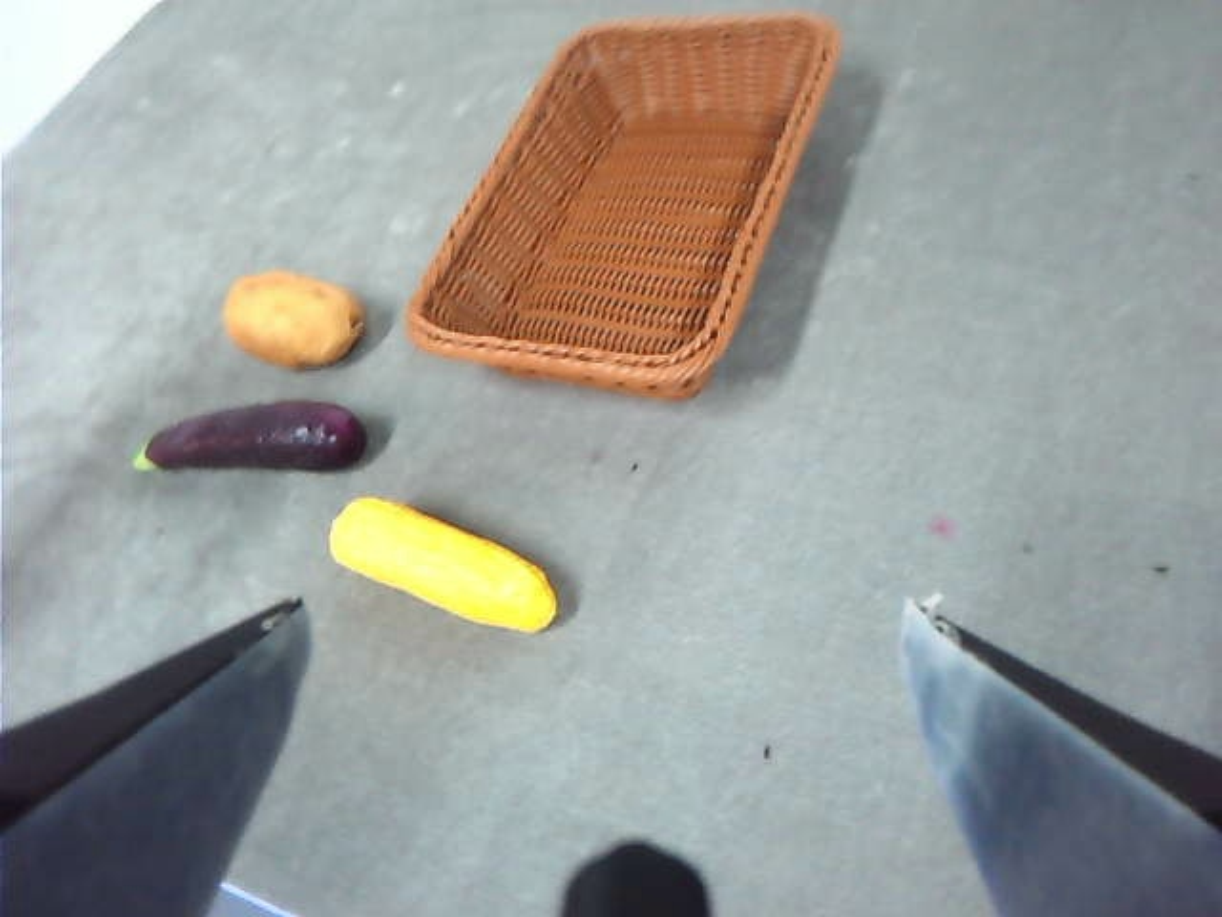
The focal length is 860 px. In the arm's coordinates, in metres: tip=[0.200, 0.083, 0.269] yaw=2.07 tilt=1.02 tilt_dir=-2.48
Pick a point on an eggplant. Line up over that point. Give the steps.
Eggplant: pixel (281, 434)
Spot straight below the gripper: (781, 904)
Gap right in the image ≈ -0.257 m
Gap up in the image ≈ 0.241 m
Image right, in the arm's axes = (cos(yaw), sin(yaw)) = (cos(2.07), sin(2.07)) = (-0.479, 0.878)
Image up, in the arm's axes = (-sin(yaw), cos(yaw)) = (-0.878, -0.479)
Move = gap right × image right + gap up × image up = -0.257 × (-0.479, 0.878) + 0.241 × (-0.878, -0.479) = (-0.088, -0.341) m
Target = tip + move = (0.200, 0.083) + (-0.088, -0.341) = (0.112, -0.258) m
Distance to move = √((-0.088)² + (-0.341)²) = 0.352 m
Lined up already (within 0.02 m)? 0.352 ≥ 0.02, so no
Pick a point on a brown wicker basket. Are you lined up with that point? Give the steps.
Brown wicker basket: pixel (600, 256)
Spot straight below the gripper: (781, 904)
Gap right in the image ≈ -0.076 m
Gap up in the image ≈ 0.367 m
Image right, in the arm's axes = (cos(yaw), sin(yaw)) = (cos(2.07), sin(2.07)) = (-0.479, 0.878)
Image up, in the arm's axes = (-sin(yaw), cos(yaw)) = (-0.878, -0.479)
Move = gap right × image right + gap up × image up = -0.076 × (-0.479, 0.878) + 0.367 × (-0.878, -0.479) = (-0.286, -0.243) m
Target = tip + move = (0.200, 0.083) + (-0.286, -0.243) = (-0.086, -0.160) m
Distance to move = √((-0.286)² + (-0.243)²) = 0.375 m
Lined up (within 0.02 m)? 0.375 ≥ 0.02, so no
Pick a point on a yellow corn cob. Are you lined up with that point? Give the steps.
Yellow corn cob: pixel (396, 545)
Spot straight below the gripper: (781, 904)
Gap right in the image ≈ -0.169 m
Gap up in the image ≈ 0.155 m
Image right, in the arm's axes = (cos(yaw), sin(yaw)) = (cos(2.07), sin(2.07)) = (-0.479, 0.878)
Image up, in the arm's axes = (-sin(yaw), cos(yaw)) = (-0.878, -0.479)
Move = gap right × image right + gap up × image up = -0.169 × (-0.479, 0.878) + 0.155 × (-0.878, -0.479) = (-0.055, -0.223) m
Target = tip + move = (0.200, 0.083) + (-0.055, -0.223) = (0.145, -0.140) m
Distance to move = √((-0.055)² + (-0.223)²) = 0.230 m
Lined up (within 0.02 m)? 0.230 ≥ 0.02, so no
